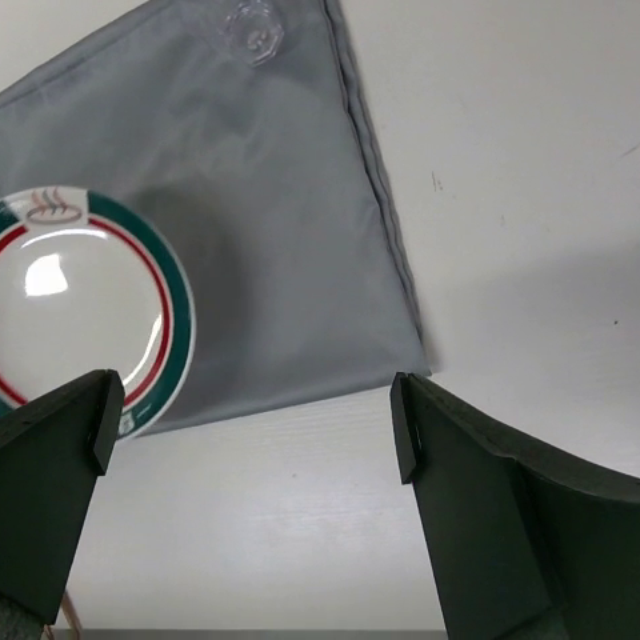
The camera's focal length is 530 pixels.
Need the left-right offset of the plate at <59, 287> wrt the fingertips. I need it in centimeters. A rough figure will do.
16 centimeters to the left
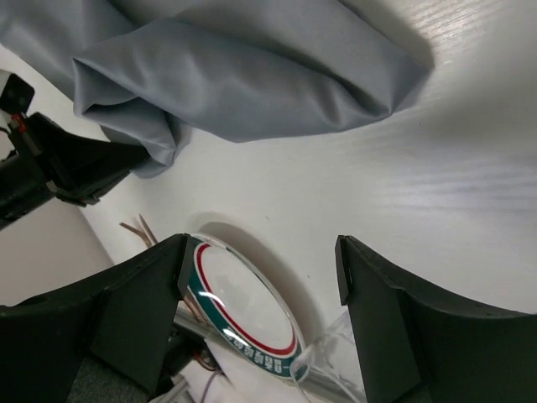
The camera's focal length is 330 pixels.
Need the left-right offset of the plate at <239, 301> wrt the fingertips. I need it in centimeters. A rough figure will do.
4 centimeters to the left
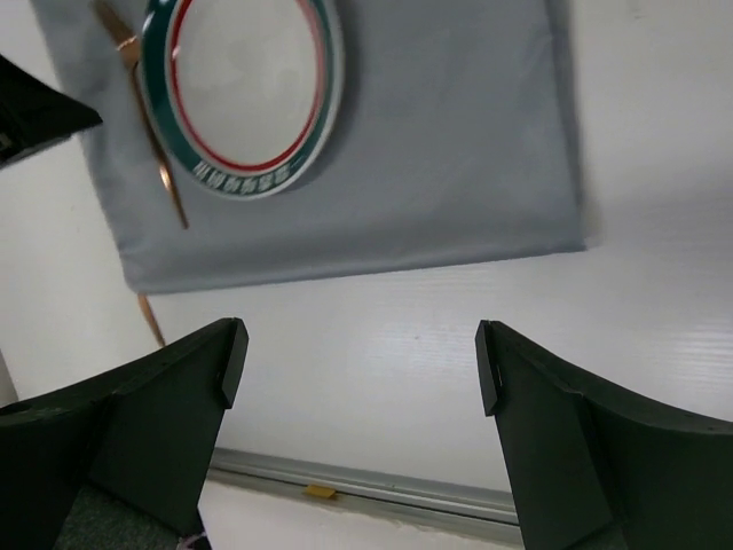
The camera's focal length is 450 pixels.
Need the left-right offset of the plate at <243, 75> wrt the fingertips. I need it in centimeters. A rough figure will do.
11 centimeters to the left
